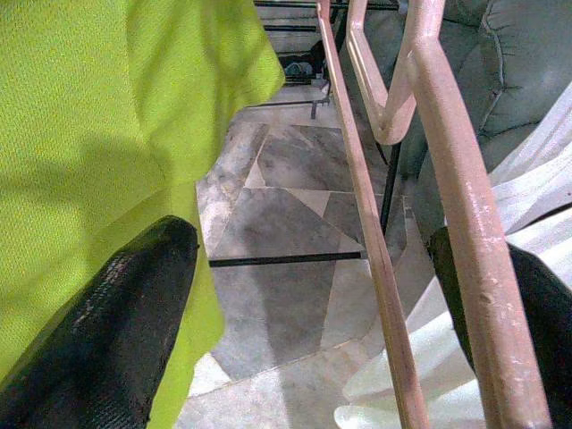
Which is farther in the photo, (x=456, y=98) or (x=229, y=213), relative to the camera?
(x=229, y=213)

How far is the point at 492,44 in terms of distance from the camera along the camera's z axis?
621 mm

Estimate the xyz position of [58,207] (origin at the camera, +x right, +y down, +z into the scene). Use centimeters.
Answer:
(-8.7, -0.1, 13.6)

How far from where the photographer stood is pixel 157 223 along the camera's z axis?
0.093 metres

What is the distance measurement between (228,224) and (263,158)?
0.812 feet

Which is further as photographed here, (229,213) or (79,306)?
(229,213)

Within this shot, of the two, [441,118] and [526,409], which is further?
[441,118]

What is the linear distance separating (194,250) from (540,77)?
2.132ft

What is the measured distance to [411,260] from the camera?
2.942 feet

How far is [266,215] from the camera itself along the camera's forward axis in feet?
3.065

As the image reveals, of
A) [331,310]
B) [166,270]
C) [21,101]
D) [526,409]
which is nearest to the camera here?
[526,409]

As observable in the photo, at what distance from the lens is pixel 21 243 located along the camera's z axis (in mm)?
129

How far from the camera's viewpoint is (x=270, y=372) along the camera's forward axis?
0.721 m

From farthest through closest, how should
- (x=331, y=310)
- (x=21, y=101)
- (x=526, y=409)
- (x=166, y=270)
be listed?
1. (x=331, y=310)
2. (x=21, y=101)
3. (x=166, y=270)
4. (x=526, y=409)

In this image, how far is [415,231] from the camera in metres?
0.950

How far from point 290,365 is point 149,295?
72.6 cm

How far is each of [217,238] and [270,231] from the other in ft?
0.430

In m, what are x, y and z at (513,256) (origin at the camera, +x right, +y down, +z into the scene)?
(0.047, 0.010, 0.074)

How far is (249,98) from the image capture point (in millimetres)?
260

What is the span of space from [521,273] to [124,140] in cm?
15.1

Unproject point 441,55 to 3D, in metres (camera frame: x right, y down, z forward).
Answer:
(0.042, -0.042, 0.098)

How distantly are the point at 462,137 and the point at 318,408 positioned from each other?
2.390 feet

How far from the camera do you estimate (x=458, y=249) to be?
7.2 cm
